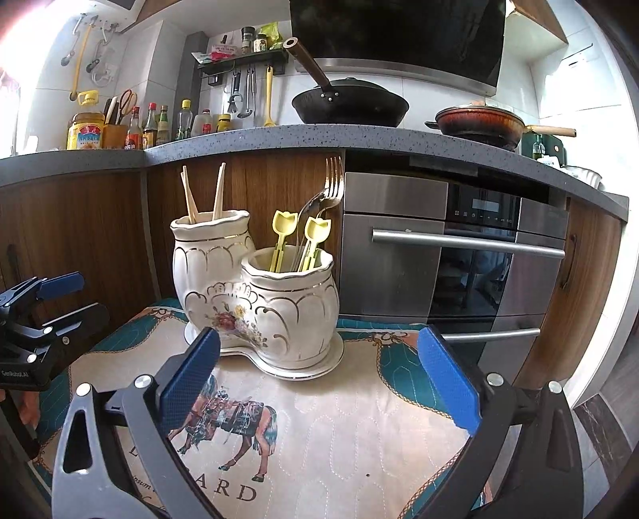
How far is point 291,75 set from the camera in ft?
2.75

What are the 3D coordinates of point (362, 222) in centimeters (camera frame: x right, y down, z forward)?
(8.5, -7.2, 44.8)

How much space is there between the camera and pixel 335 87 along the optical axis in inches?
19.64

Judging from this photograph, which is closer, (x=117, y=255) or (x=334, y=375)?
(x=334, y=375)

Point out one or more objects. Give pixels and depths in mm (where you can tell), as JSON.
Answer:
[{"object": "metal forks", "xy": [334, 184]}, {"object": "quilted mat", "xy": [360, 419], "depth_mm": 176}, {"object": "steel oven", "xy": [451, 260], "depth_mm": 446}]

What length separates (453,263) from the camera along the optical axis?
17.59 inches

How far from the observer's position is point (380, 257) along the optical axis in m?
0.46

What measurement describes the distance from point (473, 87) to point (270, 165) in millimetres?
1000

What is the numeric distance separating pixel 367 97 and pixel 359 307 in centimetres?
52.4

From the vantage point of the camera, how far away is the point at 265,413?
0.18 meters

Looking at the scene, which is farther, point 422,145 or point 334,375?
point 422,145

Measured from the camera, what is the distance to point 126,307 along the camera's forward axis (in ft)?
1.45

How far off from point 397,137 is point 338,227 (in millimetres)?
198

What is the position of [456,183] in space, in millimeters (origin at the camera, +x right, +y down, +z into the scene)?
(269, -150, 399)

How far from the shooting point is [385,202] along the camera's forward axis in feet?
1.41

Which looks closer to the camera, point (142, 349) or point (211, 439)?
point (211, 439)

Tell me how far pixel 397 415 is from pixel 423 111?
1075 mm

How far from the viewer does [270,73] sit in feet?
2.60
